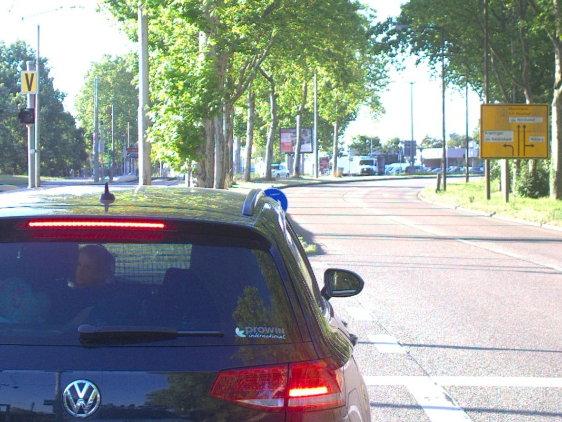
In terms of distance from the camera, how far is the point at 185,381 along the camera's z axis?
15.6ft

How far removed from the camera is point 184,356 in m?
4.76

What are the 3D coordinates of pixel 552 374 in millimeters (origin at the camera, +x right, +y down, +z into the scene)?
(2070, 1236, 12500)

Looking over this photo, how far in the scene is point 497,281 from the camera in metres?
23.1

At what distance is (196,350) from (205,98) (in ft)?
119

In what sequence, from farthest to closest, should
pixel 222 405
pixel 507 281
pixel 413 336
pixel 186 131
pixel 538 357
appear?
pixel 186 131, pixel 507 281, pixel 413 336, pixel 538 357, pixel 222 405

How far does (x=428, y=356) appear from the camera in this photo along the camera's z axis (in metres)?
13.4

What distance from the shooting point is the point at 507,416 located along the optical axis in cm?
1033

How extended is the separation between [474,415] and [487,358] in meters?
3.17

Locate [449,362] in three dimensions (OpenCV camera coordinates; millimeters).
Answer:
(1349, 1199, 13060)

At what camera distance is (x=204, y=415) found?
185 inches

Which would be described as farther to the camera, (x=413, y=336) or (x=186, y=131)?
(x=186, y=131)

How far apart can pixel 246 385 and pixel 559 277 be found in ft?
65.4

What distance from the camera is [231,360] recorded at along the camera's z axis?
4.79m

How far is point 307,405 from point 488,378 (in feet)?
24.3

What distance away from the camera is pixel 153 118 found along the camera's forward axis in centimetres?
4272

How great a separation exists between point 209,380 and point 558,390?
7.15m

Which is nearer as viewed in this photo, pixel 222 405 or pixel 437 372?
pixel 222 405

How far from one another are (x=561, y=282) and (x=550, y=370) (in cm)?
1066

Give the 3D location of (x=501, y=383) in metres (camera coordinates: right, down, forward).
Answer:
(1.59, 1.23, 11.81)

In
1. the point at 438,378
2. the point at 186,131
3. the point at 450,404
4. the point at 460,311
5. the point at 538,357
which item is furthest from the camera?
the point at 186,131

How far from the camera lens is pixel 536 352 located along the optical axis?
13957 millimetres

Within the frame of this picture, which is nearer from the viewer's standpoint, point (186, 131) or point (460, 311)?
point (460, 311)
